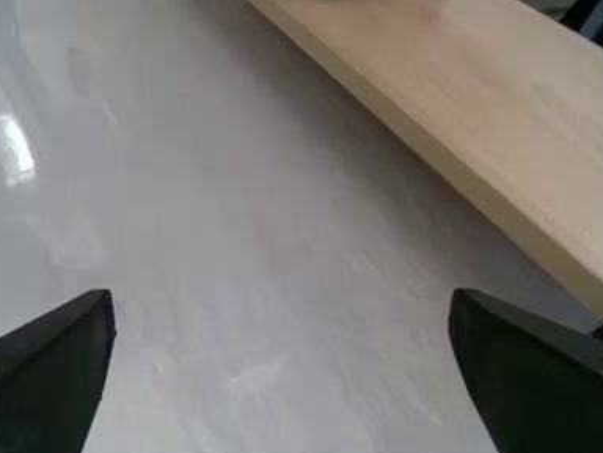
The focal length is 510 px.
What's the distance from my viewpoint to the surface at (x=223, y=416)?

Approximately 16.2 centimeters.

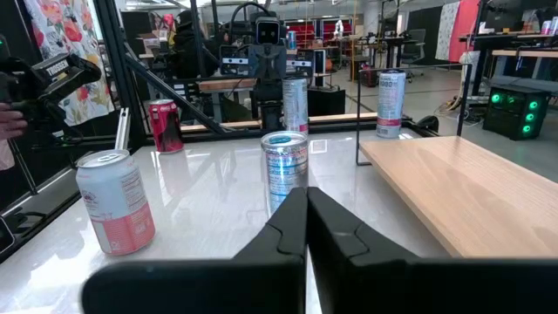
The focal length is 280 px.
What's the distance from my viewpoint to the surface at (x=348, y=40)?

Approximately 446.1 centimeters.

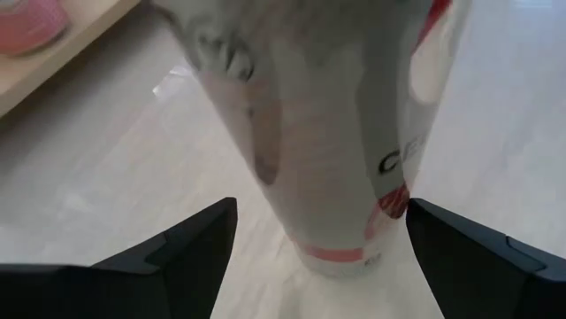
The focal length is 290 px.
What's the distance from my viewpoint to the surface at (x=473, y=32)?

Approximately 22.9 centimeters.

